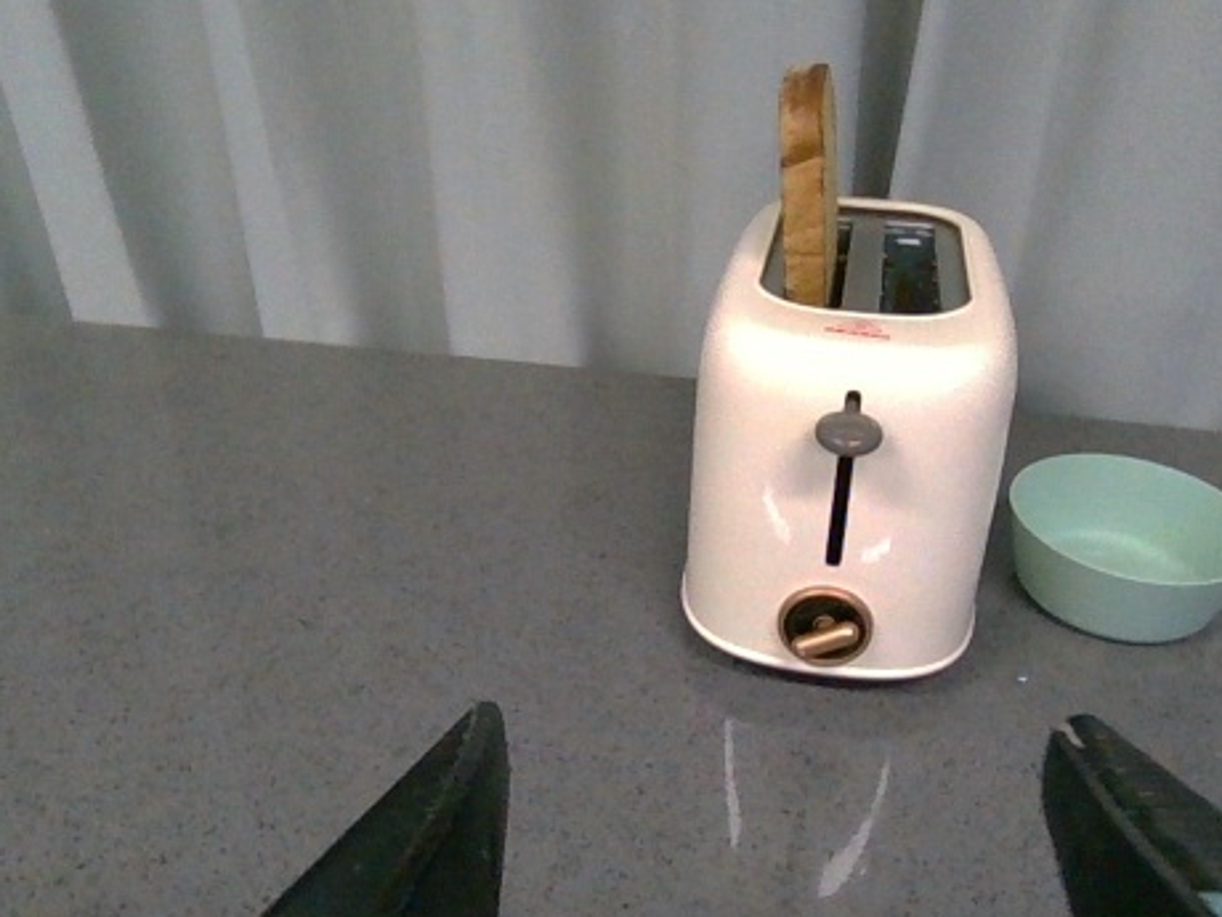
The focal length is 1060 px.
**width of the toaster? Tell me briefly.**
Something like 0.120 metres.

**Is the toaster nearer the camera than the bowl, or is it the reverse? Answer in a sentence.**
The toaster is closer.

